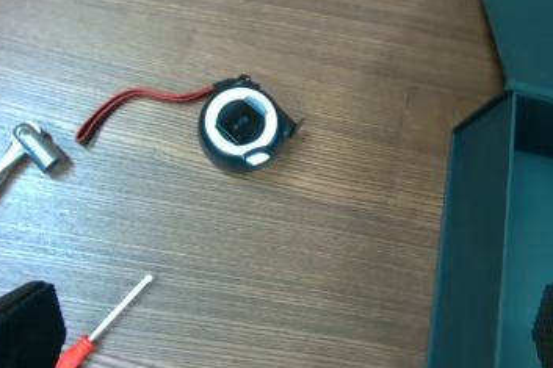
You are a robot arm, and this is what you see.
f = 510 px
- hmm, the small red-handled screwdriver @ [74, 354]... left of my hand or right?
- left
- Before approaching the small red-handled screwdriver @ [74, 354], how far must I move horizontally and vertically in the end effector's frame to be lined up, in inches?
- 5.1 inches left and 6.7 inches down
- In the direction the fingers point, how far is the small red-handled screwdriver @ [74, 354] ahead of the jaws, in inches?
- 5.1 inches
